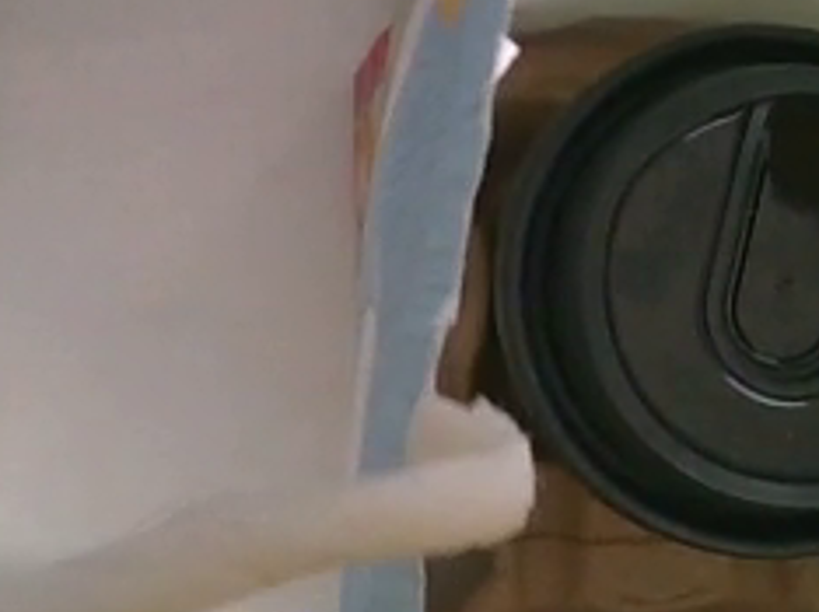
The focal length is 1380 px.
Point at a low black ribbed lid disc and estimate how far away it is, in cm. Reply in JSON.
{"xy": [764, 246], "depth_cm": 22.1}
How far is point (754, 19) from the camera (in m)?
0.265
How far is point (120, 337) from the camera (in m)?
0.328
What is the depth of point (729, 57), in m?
0.226
